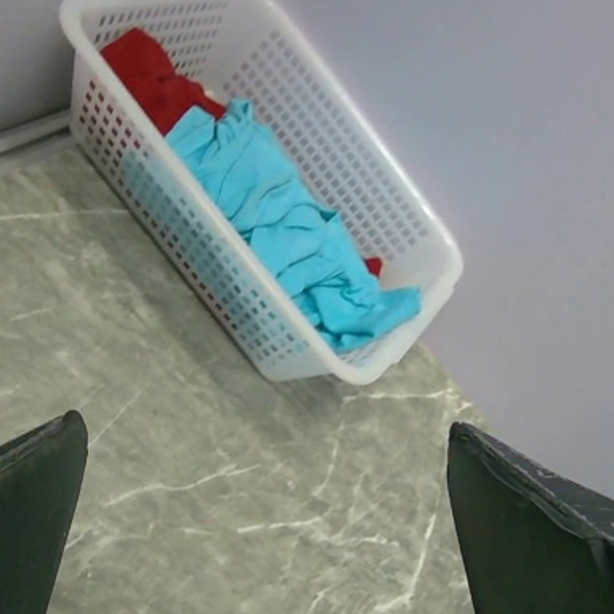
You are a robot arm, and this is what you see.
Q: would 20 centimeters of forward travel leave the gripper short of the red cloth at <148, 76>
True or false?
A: true
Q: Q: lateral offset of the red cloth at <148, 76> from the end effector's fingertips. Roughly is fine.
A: left by 11 centimeters
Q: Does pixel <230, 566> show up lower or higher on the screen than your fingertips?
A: lower
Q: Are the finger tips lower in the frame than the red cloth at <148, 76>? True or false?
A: true
